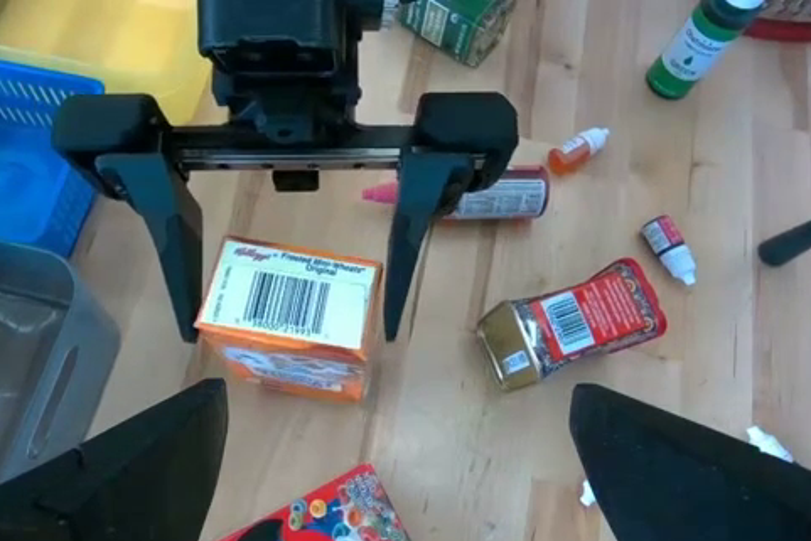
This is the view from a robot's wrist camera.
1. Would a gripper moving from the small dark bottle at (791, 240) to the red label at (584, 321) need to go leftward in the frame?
yes
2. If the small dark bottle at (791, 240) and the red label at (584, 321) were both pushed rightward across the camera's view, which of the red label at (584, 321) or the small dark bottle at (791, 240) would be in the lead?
the small dark bottle
